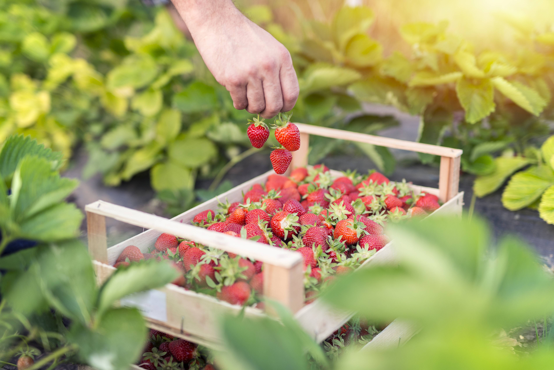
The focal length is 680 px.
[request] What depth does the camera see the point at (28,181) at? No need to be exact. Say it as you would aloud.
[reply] Seventy-two centimetres.
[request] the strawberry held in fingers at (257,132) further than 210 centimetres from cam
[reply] No.
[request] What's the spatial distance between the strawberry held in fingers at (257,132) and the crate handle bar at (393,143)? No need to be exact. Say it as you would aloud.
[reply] Twenty-five centimetres.
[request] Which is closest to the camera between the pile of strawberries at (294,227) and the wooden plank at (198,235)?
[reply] The wooden plank.
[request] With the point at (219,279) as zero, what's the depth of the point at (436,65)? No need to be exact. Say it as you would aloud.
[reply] Forty-seven centimetres.
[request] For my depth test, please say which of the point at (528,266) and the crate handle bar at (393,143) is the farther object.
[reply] The crate handle bar at (393,143).
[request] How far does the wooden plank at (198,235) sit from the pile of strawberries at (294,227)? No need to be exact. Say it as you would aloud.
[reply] Twenty-one centimetres.
